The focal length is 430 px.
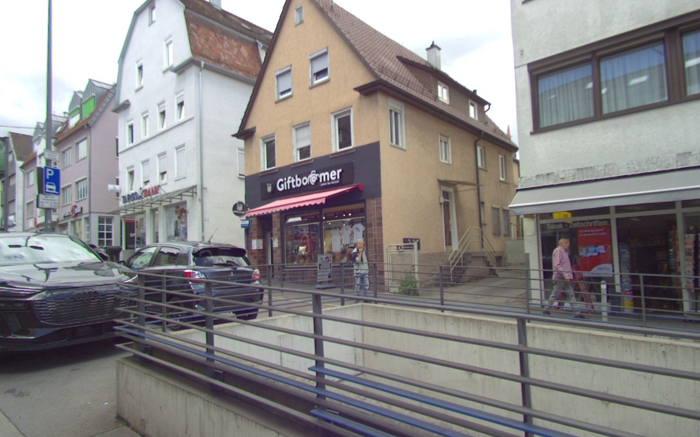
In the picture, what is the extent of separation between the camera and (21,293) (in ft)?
15.3

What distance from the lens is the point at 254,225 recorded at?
60.3ft

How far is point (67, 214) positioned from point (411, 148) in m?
29.9

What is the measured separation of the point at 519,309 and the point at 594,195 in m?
3.35

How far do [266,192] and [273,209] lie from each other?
3.01 m

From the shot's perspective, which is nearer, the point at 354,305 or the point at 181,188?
the point at 354,305

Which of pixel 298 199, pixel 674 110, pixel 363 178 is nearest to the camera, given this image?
pixel 674 110

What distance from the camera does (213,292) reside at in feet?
22.5

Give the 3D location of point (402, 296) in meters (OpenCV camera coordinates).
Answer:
(1.64, 2.36, 13.61)

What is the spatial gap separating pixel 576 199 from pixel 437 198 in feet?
27.0

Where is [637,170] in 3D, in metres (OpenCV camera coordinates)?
(5.85, -0.95, 9.19)

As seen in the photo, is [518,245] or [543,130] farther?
[518,245]

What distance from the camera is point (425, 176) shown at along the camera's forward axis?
54.4 feet

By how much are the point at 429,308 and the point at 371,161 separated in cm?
555

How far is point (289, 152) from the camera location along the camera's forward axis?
56.3ft

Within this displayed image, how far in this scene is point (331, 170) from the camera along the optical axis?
1568cm

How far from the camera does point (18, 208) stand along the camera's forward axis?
43497 mm

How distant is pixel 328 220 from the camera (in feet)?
51.8

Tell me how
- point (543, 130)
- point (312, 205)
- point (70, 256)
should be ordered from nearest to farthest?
point (70, 256), point (543, 130), point (312, 205)

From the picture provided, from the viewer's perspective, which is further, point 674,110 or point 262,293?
point 674,110

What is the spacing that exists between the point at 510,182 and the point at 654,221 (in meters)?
8.86

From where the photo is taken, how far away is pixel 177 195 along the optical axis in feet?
68.5

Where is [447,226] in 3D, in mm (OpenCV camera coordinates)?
(3996, 321, 17986)
